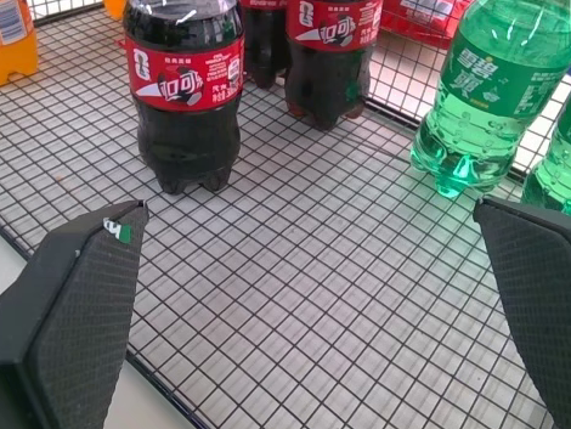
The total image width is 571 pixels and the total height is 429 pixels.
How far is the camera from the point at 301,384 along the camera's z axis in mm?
221

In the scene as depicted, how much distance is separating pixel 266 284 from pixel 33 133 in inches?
8.01

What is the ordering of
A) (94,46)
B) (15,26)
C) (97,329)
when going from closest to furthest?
1. (97,329)
2. (15,26)
3. (94,46)

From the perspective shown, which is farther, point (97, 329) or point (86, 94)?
point (86, 94)

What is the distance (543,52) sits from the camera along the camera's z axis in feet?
0.793

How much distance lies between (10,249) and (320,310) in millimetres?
169

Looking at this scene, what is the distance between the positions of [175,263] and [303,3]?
172mm

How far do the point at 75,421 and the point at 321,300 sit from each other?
0.641 ft

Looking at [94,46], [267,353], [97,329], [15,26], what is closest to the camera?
[97,329]

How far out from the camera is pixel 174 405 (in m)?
0.206

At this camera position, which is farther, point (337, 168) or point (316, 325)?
point (337, 168)

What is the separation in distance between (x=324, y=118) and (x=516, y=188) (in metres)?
0.139

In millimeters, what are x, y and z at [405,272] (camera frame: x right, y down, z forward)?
(67, 33, 274)

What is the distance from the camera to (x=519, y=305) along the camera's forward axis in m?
0.088

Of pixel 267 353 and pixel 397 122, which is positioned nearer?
pixel 267 353

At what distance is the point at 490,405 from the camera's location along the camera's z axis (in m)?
0.226

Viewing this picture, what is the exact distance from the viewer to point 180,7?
0.222 metres

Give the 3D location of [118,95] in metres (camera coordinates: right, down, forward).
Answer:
(-0.131, -0.094, 0.368)

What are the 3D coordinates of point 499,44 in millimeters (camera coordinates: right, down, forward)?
(110, -88, 245)

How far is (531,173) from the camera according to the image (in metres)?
0.291

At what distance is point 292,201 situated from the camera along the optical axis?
12.08 inches

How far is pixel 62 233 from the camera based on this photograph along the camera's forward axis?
73mm

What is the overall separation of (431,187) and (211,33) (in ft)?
0.603
